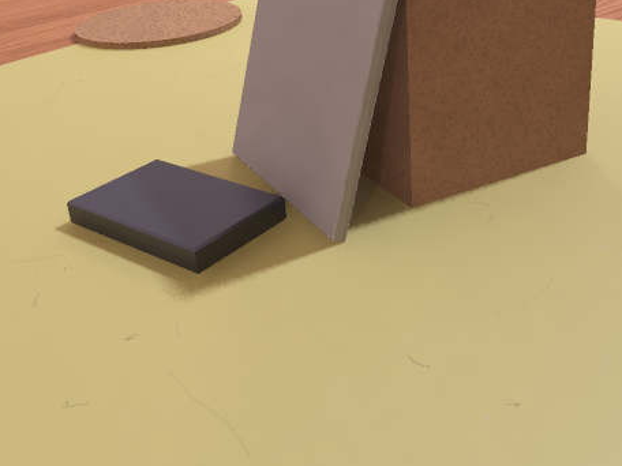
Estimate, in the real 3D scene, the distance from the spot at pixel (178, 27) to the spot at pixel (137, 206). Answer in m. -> 0.239
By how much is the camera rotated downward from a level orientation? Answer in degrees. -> 29
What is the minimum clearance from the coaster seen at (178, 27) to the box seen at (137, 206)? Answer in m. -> 0.179
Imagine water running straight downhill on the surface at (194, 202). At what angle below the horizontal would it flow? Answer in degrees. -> 0
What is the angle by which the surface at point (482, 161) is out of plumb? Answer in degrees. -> 0
